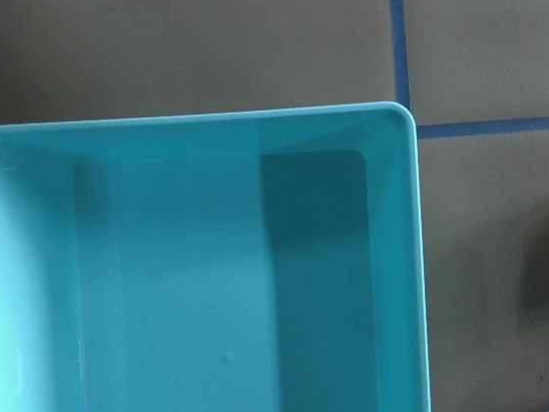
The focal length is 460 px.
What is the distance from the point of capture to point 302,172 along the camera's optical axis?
34.4 cm

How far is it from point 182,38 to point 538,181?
0.936 feet

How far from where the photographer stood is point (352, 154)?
34.3 cm

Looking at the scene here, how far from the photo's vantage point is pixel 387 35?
345 mm

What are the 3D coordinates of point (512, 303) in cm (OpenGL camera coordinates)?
(17.7, -7.2, -33.9)

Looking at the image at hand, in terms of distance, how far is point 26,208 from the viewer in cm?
30.1

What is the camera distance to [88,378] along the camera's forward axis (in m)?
0.35

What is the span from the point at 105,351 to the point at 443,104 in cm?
31.2

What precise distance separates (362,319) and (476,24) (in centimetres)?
23.5

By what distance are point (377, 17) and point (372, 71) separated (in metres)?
0.04

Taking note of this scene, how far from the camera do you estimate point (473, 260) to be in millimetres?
340

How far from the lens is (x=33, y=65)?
1.166ft

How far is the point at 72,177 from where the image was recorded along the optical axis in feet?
1.14

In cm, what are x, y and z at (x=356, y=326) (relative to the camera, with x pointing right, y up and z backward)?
(6.1, -9.0, -34.2)

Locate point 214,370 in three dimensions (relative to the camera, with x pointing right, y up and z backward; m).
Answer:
(-0.045, -0.123, -0.345)

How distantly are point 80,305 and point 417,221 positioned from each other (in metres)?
0.26

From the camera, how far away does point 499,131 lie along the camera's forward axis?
34.0cm

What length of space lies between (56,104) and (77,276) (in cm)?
13.0
